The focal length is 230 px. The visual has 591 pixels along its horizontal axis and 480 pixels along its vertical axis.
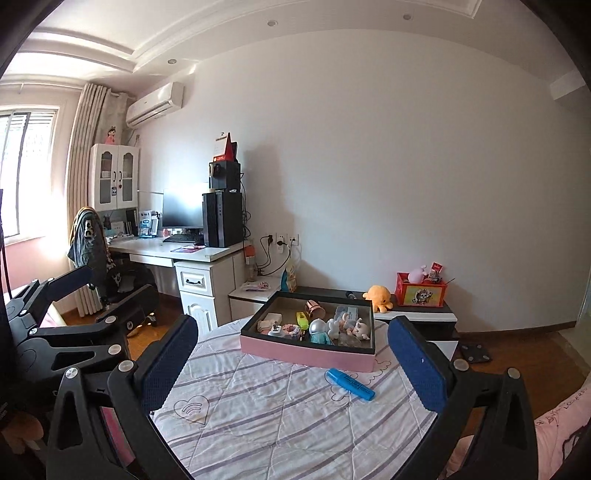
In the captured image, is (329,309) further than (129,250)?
No

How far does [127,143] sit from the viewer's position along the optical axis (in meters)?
2.03

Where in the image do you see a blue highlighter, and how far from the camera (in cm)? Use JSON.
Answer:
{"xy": [350, 384], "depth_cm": 34.9}

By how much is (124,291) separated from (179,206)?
33.56 inches

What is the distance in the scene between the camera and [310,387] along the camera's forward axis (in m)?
0.36

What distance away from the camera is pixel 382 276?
1.53 m

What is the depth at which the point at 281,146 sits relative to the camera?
1563 mm

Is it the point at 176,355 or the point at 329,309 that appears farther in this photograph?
the point at 329,309

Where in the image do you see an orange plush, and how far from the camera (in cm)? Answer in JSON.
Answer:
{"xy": [379, 297], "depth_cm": 127.5}

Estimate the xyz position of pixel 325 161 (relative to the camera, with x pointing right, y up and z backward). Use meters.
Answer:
(0.243, 0.643, -1.499)

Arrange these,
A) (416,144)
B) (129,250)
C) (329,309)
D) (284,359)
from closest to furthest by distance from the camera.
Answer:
1. (284,359)
2. (329,309)
3. (416,144)
4. (129,250)

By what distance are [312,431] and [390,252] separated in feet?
4.66

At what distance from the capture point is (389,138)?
1.34 m

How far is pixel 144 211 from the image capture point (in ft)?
6.72

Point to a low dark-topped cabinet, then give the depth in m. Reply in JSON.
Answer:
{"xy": [417, 308], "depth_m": 1.255}

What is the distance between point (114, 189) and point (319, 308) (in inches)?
94.03

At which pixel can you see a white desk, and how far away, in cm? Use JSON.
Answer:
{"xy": [191, 255], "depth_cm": 130.1}

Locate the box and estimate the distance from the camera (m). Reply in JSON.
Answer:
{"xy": [307, 355], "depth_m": 0.421}

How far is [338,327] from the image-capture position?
498 mm

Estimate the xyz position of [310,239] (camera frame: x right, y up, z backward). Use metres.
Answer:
(0.134, 0.098, -1.632)

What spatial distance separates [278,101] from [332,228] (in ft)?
3.58

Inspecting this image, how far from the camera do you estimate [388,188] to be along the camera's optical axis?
141.5 cm
